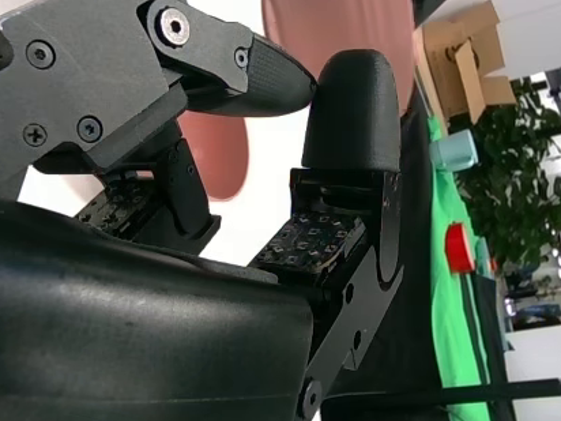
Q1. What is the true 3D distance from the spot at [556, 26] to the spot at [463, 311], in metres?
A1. around 1.701 metres

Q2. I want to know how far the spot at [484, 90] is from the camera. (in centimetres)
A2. around 224.8 centimetres

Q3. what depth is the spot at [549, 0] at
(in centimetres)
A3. around 209.7 centimetres

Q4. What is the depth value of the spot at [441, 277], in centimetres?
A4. around 96.1 centimetres

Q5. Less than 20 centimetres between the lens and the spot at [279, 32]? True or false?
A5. false

